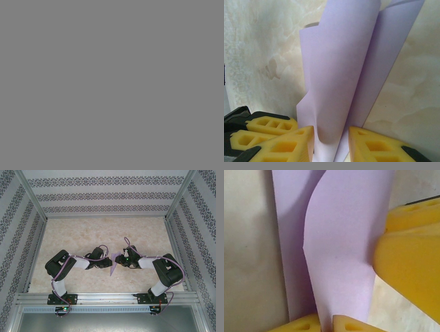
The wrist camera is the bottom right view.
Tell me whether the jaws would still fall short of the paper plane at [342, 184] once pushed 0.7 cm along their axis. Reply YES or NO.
YES

